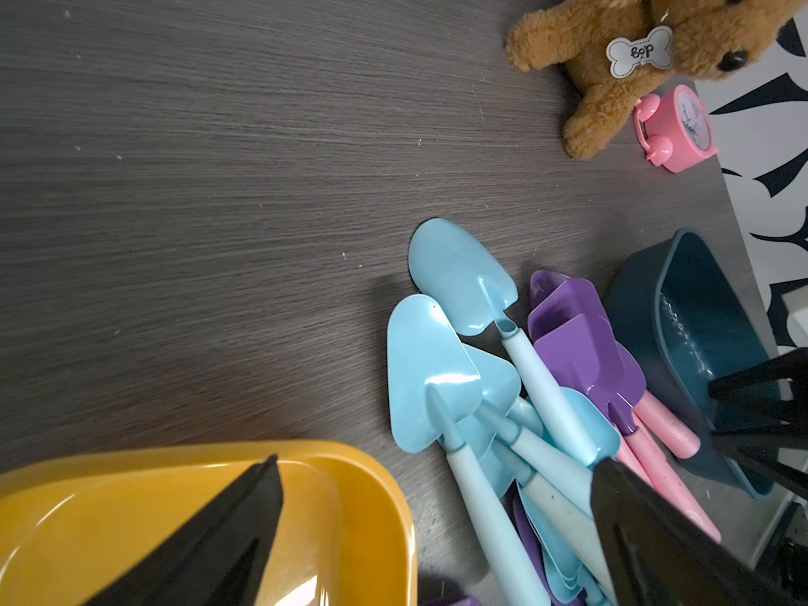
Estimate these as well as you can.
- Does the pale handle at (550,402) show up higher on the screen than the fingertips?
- Yes.
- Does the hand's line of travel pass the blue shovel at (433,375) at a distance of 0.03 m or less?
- No.
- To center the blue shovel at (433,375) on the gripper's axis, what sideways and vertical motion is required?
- Right: 0.002 m; down: 0.056 m.
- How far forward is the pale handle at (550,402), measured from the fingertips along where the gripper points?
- 0.116 m.
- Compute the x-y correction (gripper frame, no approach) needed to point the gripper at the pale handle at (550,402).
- Right: 0.084 m; down: 0.083 m.
